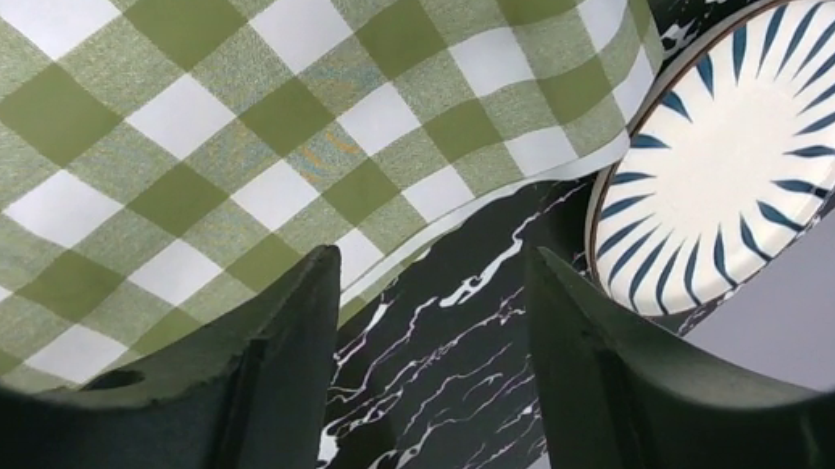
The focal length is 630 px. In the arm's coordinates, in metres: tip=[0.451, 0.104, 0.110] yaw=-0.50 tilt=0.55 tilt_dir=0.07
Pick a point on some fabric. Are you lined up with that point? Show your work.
Fabric: at (242, 24)
Spot straight below the gripper: (304, 97)
Error right in the image ≈ -0.016 m
Error up in the image ≈ 0.030 m
Image right, in the arm's axes = (cos(yaw), sin(yaw)) = (cos(-0.50), sin(-0.50)) = (0.878, -0.479)
Image up, in the arm's axes = (-sin(yaw), cos(yaw)) = (0.479, 0.878)
Move = error right × image right + error up × image up = -0.016 × (0.878, -0.479) + 0.030 × (0.479, 0.878) = (0.000, 0.034) m
New position = tip + move = (0.451, 0.104) + (0.000, 0.034) = (0.451, 0.138) m
Distance to move = √(0.000² + 0.034²) = 0.034 m
Lined up (within 0.02 m)? 0.034 ≥ 0.02, so no
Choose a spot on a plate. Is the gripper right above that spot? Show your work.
Plate: at (747, 132)
Spot straight below the gripper: (304, 97)
Error right in the image ≈ 0.241 m
Error up in the image ≈ -0.074 m
Image right, in the arm's axes = (cos(yaw), sin(yaw)) = (cos(-0.50), sin(-0.50)) = (0.878, -0.479)
Image up, in the arm's axes = (-sin(yaw), cos(yaw)) = (0.479, 0.878)
Move = error right × image right + error up × image up = 0.241 × (0.878, -0.479) + (-0.074) × (0.479, 0.878) = (0.176, -0.180) m
New position = tip + move = (0.451, 0.104) + (0.176, -0.180) = (0.627, -0.076) m
Distance to move = √(0.176² + (-0.180)²) = 0.252 m
Lined up (within 0.02 m)? 0.252 ≥ 0.02, so no
